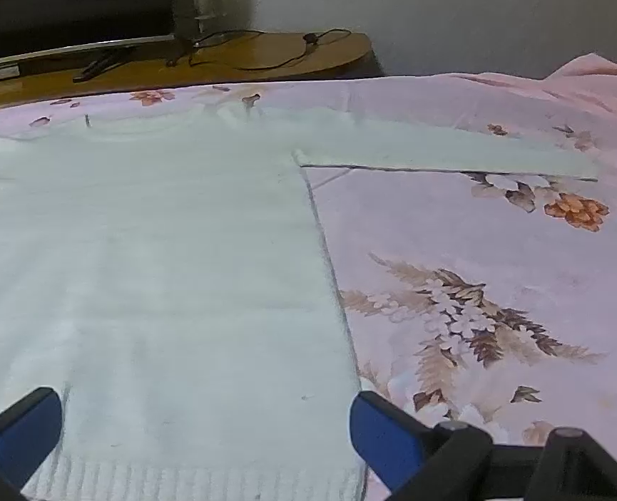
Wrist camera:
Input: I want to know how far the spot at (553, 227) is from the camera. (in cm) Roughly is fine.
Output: Approx. 50 cm.
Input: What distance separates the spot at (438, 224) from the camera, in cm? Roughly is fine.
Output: Approx. 50 cm.
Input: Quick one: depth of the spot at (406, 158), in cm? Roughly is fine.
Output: Approx. 60 cm.
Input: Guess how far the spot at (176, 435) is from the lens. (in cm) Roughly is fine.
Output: Approx. 31 cm.
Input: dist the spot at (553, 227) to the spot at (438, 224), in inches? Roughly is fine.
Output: Approx. 5 in.
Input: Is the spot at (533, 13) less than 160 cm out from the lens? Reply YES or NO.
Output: YES.
